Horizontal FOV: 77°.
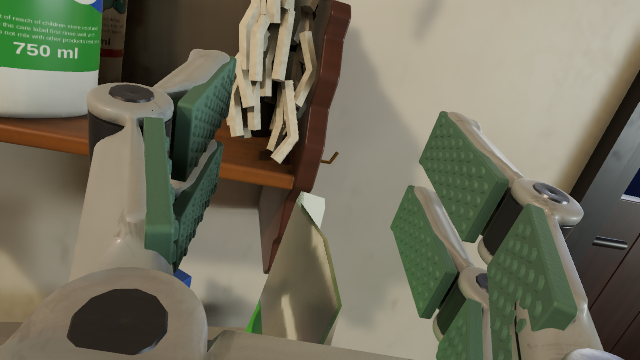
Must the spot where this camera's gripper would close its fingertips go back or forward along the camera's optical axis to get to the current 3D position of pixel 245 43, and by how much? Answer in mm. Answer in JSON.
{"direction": "forward", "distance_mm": 142}

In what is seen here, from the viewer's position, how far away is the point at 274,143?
30.0 centimetres

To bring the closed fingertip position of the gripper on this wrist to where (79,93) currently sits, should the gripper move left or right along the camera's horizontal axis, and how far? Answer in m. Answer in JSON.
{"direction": "left", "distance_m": 0.174}

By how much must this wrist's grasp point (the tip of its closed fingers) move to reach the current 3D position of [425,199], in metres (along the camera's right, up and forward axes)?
(0.036, -0.010, 0.010)

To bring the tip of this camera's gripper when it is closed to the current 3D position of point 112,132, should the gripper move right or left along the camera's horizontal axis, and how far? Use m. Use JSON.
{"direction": "left", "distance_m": 0.040}

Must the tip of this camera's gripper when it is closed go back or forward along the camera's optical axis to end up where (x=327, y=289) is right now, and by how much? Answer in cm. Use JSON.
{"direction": "back", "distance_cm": 2.0}

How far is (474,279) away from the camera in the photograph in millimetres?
108

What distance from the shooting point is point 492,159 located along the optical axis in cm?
10.6

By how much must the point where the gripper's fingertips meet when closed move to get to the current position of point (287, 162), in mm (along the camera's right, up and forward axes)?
(-28, 12, 198)

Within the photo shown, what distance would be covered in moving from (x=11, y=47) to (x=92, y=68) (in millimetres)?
51

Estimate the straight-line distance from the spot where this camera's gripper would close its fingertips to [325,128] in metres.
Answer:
0.174

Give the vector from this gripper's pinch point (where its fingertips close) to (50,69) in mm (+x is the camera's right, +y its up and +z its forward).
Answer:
(-179, 70, 135)

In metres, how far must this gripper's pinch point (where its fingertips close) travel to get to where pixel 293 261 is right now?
0.034

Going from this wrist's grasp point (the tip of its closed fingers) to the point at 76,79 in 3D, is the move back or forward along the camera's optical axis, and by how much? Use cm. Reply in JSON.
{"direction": "forward", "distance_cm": 15.1}

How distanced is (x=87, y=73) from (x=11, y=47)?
0.156 ft

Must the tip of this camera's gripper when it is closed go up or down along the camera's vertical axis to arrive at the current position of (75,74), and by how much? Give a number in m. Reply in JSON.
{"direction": "up", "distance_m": 0.071}

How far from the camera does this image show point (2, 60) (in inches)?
9.66

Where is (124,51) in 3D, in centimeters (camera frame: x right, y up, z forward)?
(-18.8, 12.3, 38.3)

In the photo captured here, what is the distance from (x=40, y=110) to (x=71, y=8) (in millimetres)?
71

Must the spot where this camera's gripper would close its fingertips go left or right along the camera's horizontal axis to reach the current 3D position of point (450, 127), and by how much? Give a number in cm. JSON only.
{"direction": "right", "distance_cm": 4.0}
